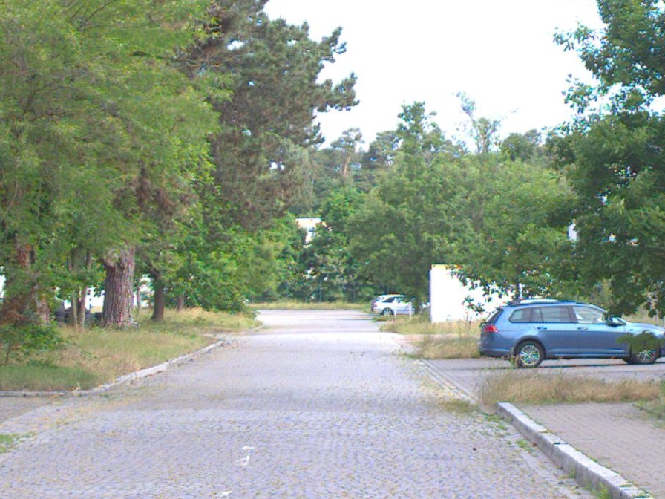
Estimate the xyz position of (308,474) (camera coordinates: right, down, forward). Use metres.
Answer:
(-0.20, 1.89, 21.49)

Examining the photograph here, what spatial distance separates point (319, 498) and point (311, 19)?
178 feet

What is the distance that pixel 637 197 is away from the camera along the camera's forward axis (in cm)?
3475

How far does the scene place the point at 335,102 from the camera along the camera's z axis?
77068 millimetres

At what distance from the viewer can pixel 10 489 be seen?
68.4 feet

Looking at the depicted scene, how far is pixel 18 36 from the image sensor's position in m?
37.4

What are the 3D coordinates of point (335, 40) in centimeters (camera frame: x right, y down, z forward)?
(8, -642, 7879)

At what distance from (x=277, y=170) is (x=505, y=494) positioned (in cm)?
5165

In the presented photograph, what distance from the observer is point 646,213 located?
3459 cm

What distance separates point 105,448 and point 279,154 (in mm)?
45642

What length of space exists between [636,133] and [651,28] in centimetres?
200

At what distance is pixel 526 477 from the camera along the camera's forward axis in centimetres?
2265

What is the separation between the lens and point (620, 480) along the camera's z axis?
69.8 feet

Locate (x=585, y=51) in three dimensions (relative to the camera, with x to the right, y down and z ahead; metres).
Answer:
(3.79, -2.94, 38.10)

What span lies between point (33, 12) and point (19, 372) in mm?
6396

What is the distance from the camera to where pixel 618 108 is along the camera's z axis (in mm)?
35813

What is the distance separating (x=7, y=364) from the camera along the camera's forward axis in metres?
46.8
